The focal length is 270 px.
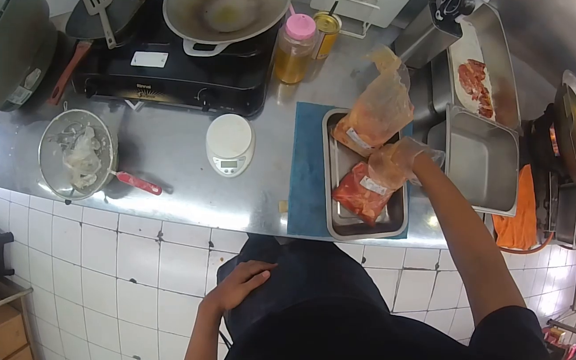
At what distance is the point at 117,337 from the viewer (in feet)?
4.447

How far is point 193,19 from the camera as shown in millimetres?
503

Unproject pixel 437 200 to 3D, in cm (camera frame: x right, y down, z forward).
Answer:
(27.0, 3.5, 43.7)

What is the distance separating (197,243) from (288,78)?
3.692 ft

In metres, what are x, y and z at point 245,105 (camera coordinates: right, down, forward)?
(-0.098, -0.174, 0.615)

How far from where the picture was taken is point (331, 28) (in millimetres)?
588

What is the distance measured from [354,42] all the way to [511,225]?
33.89 inches

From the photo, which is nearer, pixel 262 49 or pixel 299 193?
pixel 262 49

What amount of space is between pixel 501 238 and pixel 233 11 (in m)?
1.087

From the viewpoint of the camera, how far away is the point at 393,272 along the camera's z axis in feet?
4.978

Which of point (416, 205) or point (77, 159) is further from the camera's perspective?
point (416, 205)

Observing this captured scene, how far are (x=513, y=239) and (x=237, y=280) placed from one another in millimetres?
969

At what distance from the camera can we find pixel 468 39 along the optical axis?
74.6 cm

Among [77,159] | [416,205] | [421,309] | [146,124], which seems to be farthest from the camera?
[421,309]

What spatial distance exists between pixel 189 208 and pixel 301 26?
496mm

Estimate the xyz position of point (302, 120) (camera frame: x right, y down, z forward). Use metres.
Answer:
(0.036, -0.150, 0.675)

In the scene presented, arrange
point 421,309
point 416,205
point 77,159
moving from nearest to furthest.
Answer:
point 77,159
point 416,205
point 421,309

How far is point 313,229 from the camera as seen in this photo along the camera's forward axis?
2.142 ft

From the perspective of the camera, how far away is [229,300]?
471 mm

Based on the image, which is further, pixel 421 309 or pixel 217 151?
pixel 421 309

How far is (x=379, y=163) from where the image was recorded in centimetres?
59.8

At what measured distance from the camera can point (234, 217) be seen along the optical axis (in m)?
0.656

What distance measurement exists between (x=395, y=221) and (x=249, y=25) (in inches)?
23.21
